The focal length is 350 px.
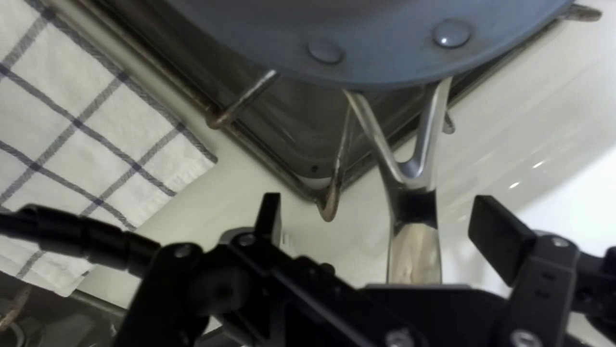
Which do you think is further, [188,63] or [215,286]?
[188,63]

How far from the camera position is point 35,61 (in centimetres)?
17.1

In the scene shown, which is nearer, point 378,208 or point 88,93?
point 88,93

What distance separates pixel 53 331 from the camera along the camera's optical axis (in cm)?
29.2

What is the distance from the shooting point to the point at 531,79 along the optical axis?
0.799ft

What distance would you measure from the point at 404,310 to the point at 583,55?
0.252m

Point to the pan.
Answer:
(371, 53)

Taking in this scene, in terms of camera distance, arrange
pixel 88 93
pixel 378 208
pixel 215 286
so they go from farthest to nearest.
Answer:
pixel 378 208
pixel 88 93
pixel 215 286

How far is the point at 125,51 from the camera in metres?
0.183

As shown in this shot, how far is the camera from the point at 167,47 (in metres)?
0.195

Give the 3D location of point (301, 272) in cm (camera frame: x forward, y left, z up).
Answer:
(9.1, 0.2, -2.5)

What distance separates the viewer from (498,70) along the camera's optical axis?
0.779ft

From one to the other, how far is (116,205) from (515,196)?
28.9 cm

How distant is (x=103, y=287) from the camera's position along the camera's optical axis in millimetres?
267

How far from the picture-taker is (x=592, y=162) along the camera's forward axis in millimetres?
260

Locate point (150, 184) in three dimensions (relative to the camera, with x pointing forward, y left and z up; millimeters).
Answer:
(218, 98, -6)

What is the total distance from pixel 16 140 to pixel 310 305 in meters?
0.199

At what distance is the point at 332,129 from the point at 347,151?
0.154ft
